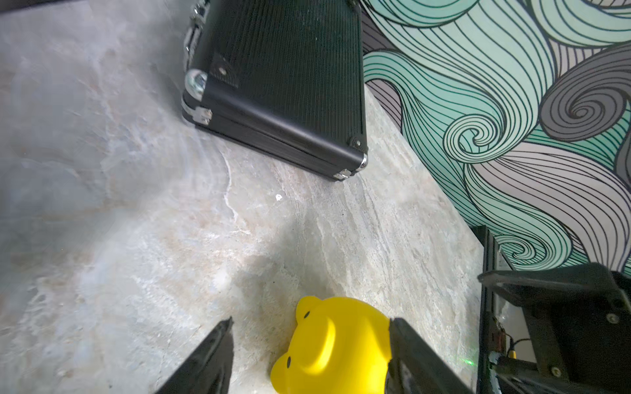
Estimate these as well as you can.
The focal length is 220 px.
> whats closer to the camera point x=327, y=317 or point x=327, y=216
point x=327, y=317
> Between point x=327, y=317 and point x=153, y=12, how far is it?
about 13.6 in
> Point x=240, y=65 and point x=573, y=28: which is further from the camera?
point x=573, y=28
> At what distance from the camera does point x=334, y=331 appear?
about 6.7 in
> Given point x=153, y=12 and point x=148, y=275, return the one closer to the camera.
point x=148, y=275
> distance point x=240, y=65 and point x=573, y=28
about 18.8 in
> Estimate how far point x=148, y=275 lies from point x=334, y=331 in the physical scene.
about 6.1 in
